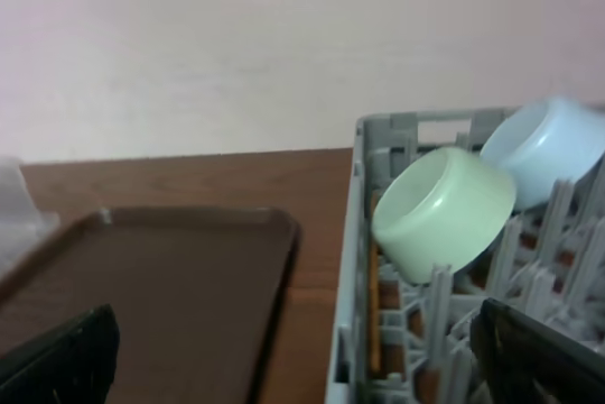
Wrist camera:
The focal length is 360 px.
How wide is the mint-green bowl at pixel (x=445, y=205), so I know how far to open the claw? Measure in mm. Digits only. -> 100
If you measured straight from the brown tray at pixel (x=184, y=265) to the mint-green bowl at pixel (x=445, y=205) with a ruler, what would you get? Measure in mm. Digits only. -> 270
